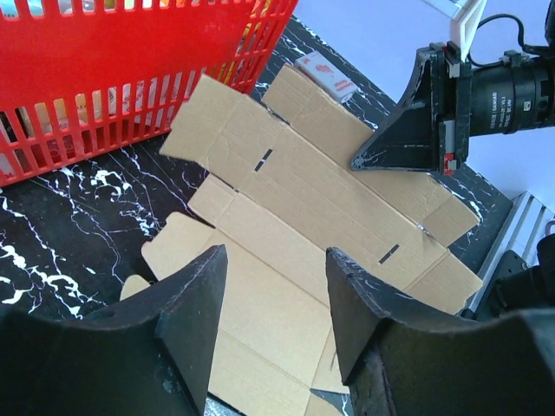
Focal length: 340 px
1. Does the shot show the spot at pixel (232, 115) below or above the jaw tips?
above
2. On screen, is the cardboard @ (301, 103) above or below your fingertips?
above
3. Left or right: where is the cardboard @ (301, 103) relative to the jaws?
right
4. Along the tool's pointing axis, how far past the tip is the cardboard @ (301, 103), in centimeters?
20.6
